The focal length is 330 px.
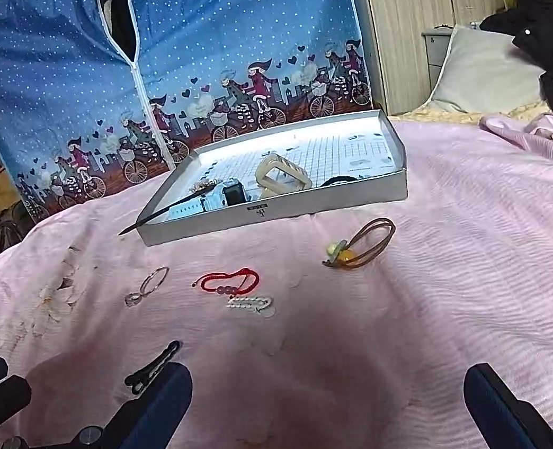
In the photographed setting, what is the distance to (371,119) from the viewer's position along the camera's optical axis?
0.523m

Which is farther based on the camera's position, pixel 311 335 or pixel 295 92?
pixel 295 92

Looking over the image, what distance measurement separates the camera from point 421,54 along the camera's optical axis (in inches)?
42.71

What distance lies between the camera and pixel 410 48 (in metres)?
1.075

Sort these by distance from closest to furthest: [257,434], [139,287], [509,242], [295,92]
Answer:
[257,434] < [509,242] < [139,287] < [295,92]

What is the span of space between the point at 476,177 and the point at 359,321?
0.203 metres

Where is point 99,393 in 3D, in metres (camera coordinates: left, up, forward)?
(0.158, -0.133, 0.221)

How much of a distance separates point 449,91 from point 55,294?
90.3 centimetres

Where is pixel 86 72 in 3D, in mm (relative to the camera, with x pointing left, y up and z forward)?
(710, 575, 949)

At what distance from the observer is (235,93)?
1058 millimetres

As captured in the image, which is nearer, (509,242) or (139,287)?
(509,242)

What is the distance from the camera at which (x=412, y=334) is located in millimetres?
193

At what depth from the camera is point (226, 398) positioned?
0.641 feet

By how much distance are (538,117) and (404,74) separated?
774 millimetres

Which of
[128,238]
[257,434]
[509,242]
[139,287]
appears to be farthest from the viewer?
[128,238]

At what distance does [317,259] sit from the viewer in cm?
30.2

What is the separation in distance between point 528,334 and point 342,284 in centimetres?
15.2

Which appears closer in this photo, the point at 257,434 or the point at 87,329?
the point at 257,434

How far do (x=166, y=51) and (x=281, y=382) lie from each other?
1.113 m

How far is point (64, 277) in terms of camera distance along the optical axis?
0.415m

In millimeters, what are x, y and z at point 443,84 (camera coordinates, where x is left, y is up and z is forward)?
(-411, 384, 715)

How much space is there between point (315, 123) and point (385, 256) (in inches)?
13.97

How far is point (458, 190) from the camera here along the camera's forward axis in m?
0.302
